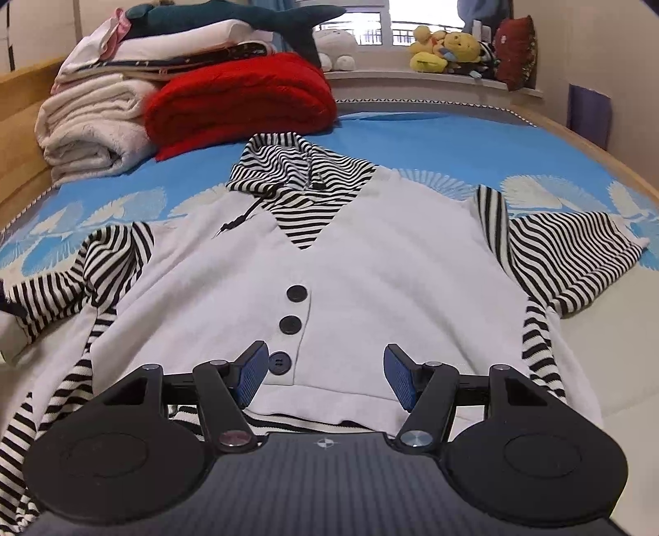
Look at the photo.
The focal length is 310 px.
In this image, is the striped hood over 700 millimetres away from the camera?
Answer:
Nope
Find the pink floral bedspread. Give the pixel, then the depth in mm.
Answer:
This image doesn't seem to have a pink floral bedspread in it.
What is the Euclidean distance between point (517, 316) and point (382, 243)? Report lengths in mm. Tell me briefly.
Answer:
approx 186 millimetres
